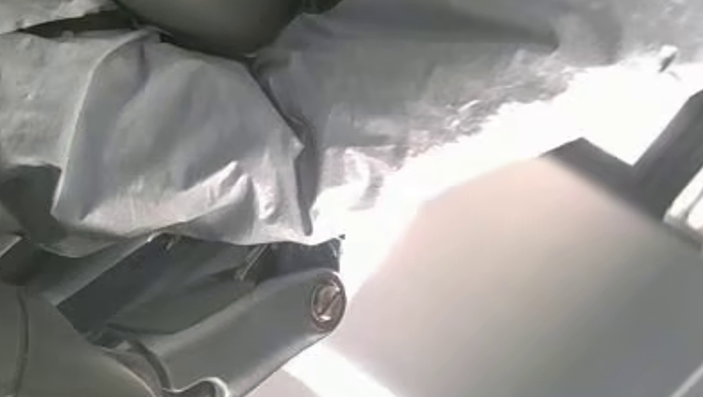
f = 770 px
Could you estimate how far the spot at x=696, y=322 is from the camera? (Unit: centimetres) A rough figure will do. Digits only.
266
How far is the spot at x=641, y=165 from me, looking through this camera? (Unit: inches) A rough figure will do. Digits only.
100
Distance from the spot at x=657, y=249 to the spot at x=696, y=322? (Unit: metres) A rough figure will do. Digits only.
0.28
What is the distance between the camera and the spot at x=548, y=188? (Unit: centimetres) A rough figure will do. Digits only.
263
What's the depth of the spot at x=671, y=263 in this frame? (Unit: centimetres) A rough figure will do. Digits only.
262
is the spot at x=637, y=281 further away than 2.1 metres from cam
yes
